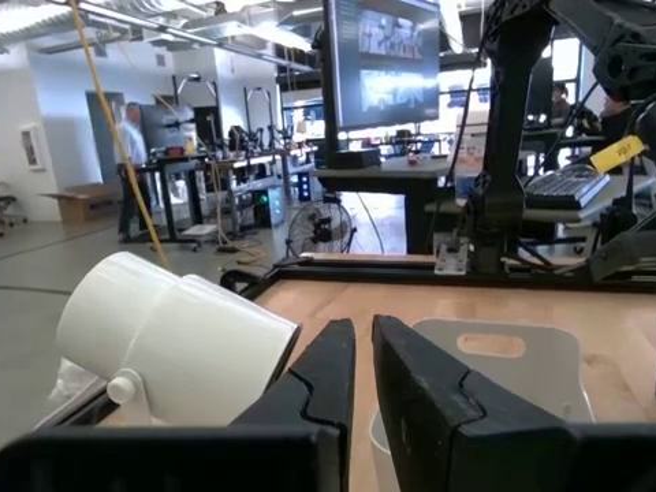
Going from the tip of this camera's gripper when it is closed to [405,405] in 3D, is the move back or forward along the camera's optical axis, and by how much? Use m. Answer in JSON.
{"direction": "back", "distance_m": 0.030}

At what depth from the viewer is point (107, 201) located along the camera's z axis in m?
5.913

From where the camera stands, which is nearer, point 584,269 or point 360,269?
point 584,269

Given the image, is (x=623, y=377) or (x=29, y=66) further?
(x=29, y=66)

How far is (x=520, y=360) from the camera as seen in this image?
0.396 meters

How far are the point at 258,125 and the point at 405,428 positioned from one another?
18.098 ft

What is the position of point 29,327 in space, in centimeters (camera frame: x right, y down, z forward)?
(-203.5, 55.4, 293.5)

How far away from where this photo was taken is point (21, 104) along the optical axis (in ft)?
18.100

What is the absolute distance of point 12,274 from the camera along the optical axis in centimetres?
422.4

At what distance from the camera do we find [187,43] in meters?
5.354

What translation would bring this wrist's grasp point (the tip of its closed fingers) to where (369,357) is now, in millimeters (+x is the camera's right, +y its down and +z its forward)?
(42, 113, 419)

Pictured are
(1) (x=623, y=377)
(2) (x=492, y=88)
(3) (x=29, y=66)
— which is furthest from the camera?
(3) (x=29, y=66)

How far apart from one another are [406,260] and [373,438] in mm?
603

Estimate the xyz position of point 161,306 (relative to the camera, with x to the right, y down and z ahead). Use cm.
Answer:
(-11.3, 4.1, 29.8)

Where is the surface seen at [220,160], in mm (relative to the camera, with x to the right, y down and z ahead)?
(-1127, -893, 4620)

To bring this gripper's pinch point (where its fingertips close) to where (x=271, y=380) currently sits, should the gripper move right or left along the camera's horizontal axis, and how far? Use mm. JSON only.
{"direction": "left", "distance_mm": 45}

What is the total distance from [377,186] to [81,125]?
232.62 inches

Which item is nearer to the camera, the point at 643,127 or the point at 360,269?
the point at 643,127

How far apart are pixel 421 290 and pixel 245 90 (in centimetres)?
507.4

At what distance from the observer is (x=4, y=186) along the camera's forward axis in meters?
5.777

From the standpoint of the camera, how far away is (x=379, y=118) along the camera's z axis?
1.466m

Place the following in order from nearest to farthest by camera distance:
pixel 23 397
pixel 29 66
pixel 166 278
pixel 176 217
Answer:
pixel 166 278 → pixel 23 397 → pixel 176 217 → pixel 29 66

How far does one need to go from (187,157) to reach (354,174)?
3474mm

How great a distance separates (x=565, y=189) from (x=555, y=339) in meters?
0.737

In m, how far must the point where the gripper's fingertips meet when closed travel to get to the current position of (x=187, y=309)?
0.218

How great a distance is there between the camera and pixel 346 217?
3.576 m

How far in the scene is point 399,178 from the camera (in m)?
1.202
